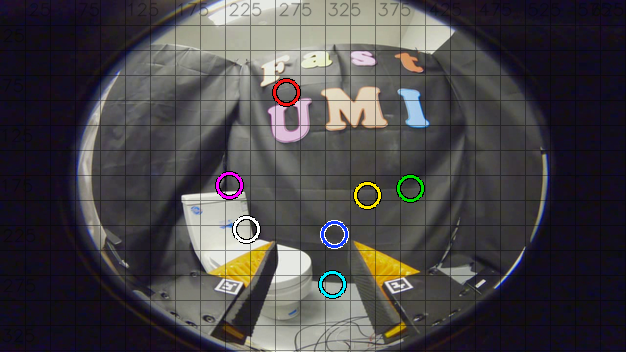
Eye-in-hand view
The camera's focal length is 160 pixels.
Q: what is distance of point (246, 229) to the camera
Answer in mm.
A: 803 millimeters
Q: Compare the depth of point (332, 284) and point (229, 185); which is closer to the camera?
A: point (332, 284)
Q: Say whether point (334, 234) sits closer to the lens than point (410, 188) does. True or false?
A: false
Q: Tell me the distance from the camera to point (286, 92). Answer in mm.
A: 886 millimeters
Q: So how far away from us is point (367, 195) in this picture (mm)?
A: 817 millimeters
